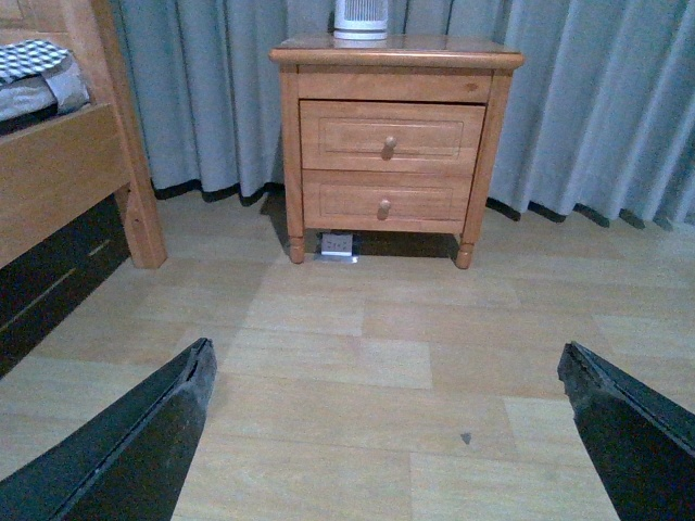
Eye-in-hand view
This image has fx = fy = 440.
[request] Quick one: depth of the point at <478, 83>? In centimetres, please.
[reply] 86.5 centimetres
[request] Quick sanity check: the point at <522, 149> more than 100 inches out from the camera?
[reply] no
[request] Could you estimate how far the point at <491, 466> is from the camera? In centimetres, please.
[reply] 63.2 centimetres
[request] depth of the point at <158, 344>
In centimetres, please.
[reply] 83.9 centimetres
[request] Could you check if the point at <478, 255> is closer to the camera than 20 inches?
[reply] no
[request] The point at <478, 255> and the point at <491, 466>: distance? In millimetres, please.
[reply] 624 millimetres
